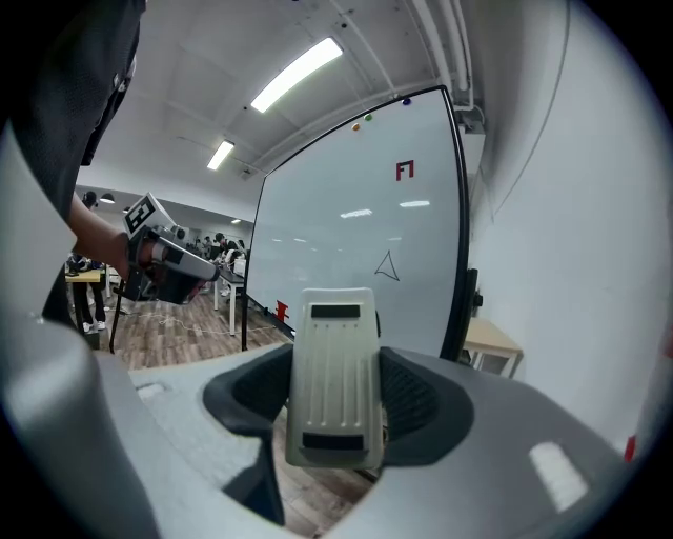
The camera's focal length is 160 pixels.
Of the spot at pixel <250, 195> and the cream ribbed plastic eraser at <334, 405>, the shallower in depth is the cream ribbed plastic eraser at <334, 405>.
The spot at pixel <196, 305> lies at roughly 2630 millimetres from the camera.
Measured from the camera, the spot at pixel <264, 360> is 67 millimetres away.
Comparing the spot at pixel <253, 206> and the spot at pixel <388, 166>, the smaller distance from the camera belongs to the spot at pixel <388, 166>.
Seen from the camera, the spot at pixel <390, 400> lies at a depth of 65 millimetres.
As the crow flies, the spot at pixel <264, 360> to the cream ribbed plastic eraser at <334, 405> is 44 millimetres.
